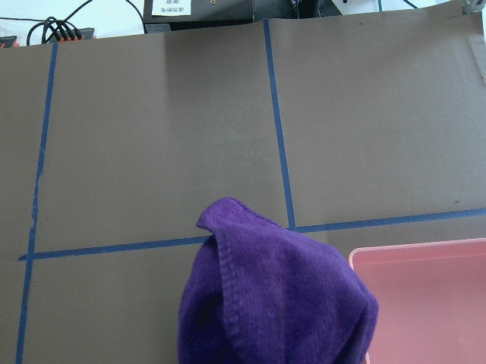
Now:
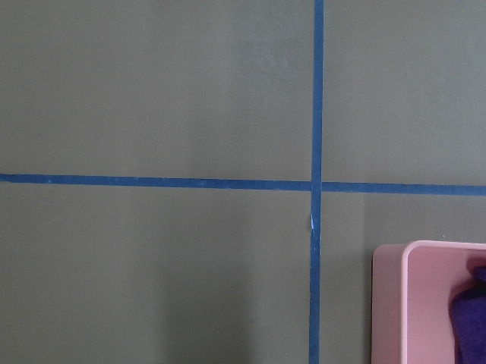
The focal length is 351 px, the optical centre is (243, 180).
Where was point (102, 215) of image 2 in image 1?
[145, 270]
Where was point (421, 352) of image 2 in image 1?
[383, 336]
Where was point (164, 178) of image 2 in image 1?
[187, 238]
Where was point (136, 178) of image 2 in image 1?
[167, 240]
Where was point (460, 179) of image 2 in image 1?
[385, 214]
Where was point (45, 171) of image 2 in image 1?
[100, 244]
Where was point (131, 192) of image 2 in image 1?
[165, 250]
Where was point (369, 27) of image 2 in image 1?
[310, 125]
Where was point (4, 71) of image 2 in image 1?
[66, 177]
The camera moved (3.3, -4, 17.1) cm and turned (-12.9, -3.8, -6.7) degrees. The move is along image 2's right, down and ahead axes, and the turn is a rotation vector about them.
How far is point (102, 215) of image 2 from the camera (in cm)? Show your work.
In image 1: (145, 270)
Lens distortion: small
Corrected for the turn = (145, 270) rotated by (12.9, 3.8, 6.7) degrees = (167, 178)
Parallax in x = 167 - 102 = 65 px
Pixels from centre = 167 - 243 = -76 px
Depth = (focal length * move right - pixels from centre * move ahead) / parallax = (351 * 3.3 - (-76) * 17.1) / 65 = (1158.3 - (-1299.6)) / 65 = 2457.9 / 65 = 37.8 cm
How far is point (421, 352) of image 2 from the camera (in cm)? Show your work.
In image 1: (383, 336)
Lens distortion: small
Corrected for the turn = (383, 336) rotated by (12.9, 3.8, 6.7) degrees = (385, 267)
Parallax in y = 267 - 352 = -85 px
Pixels from centre = 267 - 180 = 87 px
Depth = (focal length * move down - pixels from centre * move ahead) / parallax = (351 * (-4) - 87 * 17.1) / (-85) = (-1404 - 1487.7) / (-85) = -2891.7 / (-85) = 34.0 cm
